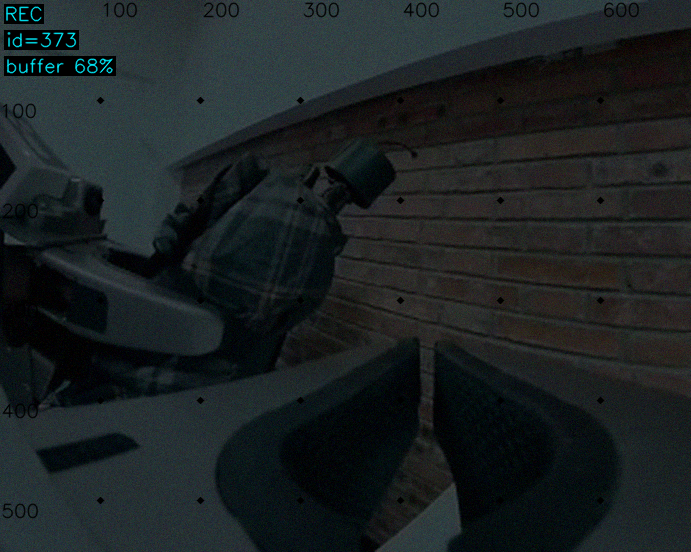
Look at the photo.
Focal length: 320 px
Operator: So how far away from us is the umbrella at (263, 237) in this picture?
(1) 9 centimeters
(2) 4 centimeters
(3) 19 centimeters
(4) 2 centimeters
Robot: (3)
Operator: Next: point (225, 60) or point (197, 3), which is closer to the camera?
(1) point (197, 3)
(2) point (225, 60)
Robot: (2)
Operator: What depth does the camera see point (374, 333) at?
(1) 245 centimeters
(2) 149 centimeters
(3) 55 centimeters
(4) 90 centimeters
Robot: (4)
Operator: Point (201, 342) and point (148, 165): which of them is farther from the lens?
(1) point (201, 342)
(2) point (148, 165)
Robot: (2)
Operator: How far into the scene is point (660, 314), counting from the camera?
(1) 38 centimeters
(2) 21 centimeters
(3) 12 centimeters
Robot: (1)
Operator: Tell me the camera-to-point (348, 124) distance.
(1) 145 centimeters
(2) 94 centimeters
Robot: (2)
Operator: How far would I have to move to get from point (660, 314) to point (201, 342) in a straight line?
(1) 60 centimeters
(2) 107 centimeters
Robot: (1)
